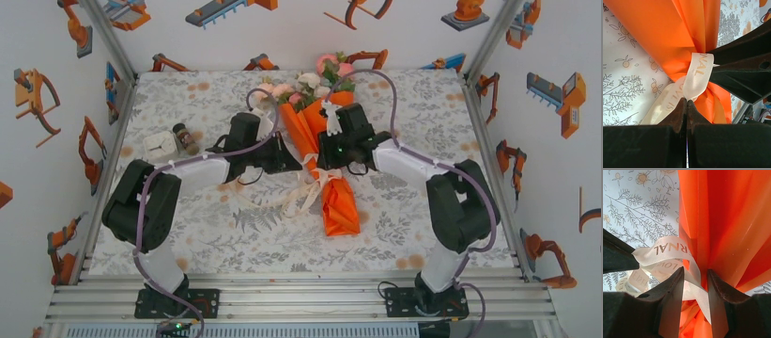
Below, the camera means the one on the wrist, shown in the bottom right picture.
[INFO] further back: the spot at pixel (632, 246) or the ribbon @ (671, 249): The spot at pixel (632, 246).
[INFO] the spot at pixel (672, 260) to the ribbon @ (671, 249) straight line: 2.5 cm.
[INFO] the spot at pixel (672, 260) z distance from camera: 14.7 cm.
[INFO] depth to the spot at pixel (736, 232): 11.2 cm.
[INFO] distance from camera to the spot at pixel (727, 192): 12.0 cm.
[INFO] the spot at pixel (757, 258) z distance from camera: 13.0 cm.
